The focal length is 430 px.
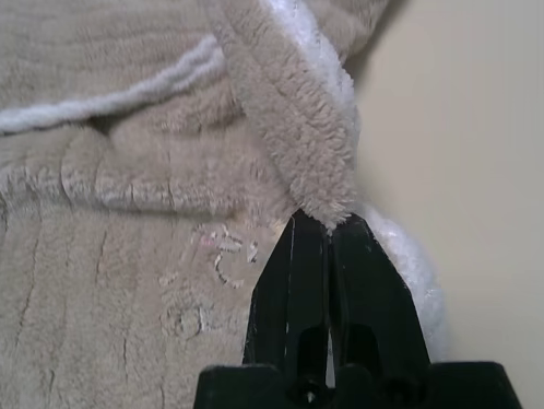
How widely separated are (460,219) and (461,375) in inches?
4.84

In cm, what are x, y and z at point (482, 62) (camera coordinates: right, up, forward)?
(10.0, 6.8, 20.1)

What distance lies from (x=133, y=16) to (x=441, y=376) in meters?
0.170

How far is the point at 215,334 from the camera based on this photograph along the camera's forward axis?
0.140 metres

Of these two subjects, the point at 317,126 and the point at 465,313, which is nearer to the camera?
the point at 317,126

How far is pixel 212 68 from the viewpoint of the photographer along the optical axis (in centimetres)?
16.4

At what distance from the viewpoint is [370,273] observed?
0.092m

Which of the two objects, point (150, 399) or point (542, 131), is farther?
point (542, 131)

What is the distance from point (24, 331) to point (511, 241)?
0.183 meters

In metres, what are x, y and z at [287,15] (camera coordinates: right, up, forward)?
(0.005, 0.054, 0.122)

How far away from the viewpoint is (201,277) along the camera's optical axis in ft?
0.475

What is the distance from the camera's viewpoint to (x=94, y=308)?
5.68 inches

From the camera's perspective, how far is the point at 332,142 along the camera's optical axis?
11.5 cm

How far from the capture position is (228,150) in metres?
0.156

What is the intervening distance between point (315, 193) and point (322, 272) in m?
0.027

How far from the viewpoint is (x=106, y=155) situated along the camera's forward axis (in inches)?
6.20

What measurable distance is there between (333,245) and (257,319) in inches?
1.11

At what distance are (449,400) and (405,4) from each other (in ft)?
0.656

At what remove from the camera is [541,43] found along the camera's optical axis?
20.6 centimetres

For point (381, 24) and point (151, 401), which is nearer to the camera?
point (151, 401)

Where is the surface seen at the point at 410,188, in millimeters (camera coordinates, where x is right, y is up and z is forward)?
(58, 7, 180)
